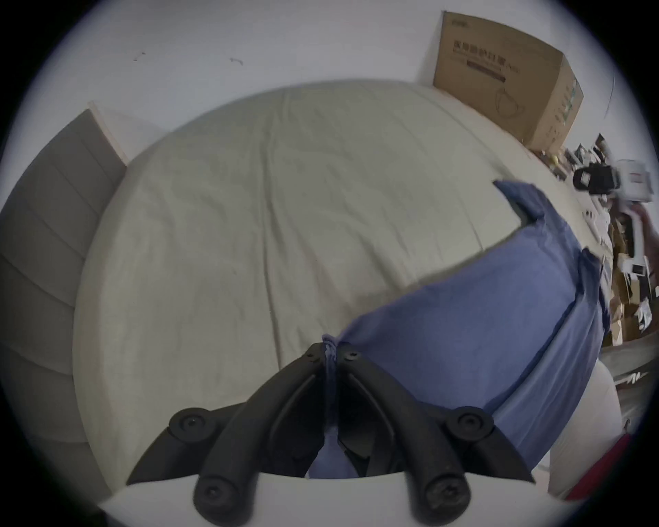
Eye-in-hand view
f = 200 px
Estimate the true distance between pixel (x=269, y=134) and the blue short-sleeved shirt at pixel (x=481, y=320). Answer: approx. 46.3 centimeters
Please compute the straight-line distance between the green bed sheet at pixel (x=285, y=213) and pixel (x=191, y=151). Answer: approx. 37.3 centimeters
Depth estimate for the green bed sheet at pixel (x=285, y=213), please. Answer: approx. 23.0 centimeters
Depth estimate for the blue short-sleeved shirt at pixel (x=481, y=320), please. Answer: approx. 16.0 centimeters
